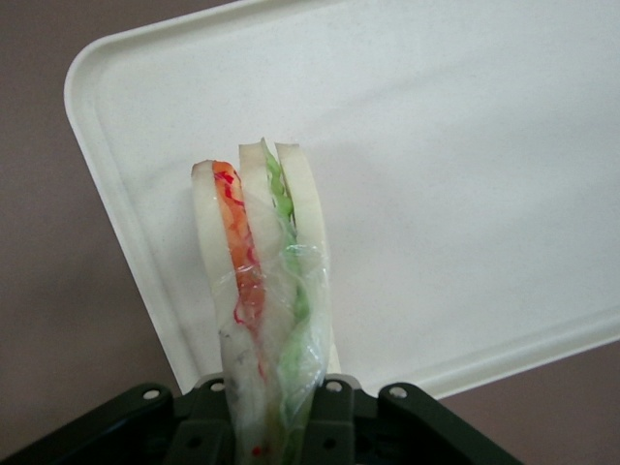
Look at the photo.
Give the depth of the sandwich at (262, 291) relative to the camera. Use cm.
Answer:
about 11.4 cm
Estimate the true distance between the spot at (336, 53) and the sandwich at (262, 291). Use cm.
Answer:
about 15.9 cm
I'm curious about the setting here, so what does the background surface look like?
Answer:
A pale, rounded-corner tray lies on a plain brownish surface.
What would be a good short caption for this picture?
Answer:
A black gripper holds a plastic-wrapped sandwich over a pale tray.
please estimate depth for the spot at (382, 150)
Use cm.
Answer:
about 22.7 cm
How far off is the tray at (465, 194) from whoever took this picture in cm?
Answer:
about 23.9 cm
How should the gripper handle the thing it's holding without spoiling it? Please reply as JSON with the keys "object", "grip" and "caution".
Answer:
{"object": "wrapped sandwich", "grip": "light, even pressure on both sides", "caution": "avoid squeezing hard, as the soft bread and filling can be crushed"}
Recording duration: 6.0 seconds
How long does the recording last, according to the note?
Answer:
6.0 seconds
